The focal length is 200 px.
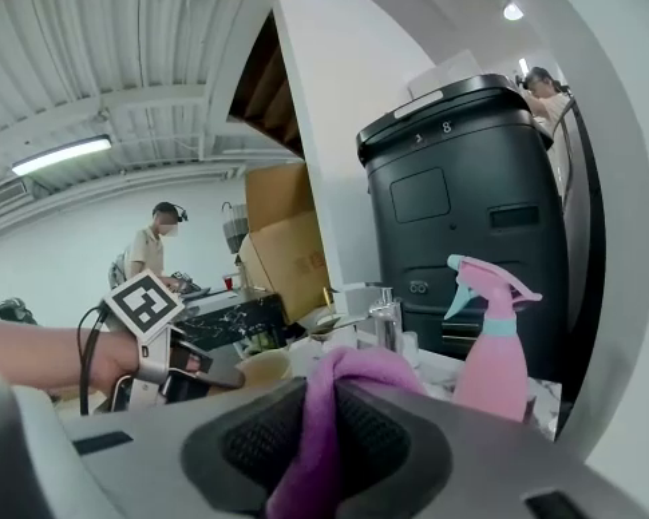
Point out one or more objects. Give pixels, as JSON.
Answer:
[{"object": "bowl", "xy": [265, 365]}, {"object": "cloth", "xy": [312, 459]}]

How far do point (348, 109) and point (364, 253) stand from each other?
727mm

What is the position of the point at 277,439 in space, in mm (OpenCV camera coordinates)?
(-21, 81, 70)

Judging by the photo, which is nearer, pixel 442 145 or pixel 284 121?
pixel 442 145

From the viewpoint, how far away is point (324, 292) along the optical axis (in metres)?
0.984

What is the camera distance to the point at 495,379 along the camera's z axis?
0.424ft

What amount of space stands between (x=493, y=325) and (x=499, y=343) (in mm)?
17

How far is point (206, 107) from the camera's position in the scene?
1.675m

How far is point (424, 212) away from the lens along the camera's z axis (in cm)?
50.5

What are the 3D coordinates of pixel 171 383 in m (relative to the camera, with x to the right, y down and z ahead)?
(-0.170, 0.134, 0.166)

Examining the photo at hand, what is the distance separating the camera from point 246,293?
1.000 meters

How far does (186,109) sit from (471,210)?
2.880 metres

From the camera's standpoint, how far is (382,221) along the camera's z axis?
0.629 m

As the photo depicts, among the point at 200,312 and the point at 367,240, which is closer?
the point at 200,312

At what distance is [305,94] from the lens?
763 millimetres

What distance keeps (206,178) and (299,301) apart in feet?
10.473

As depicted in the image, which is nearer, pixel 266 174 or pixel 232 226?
pixel 266 174

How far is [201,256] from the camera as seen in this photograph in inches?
112.85
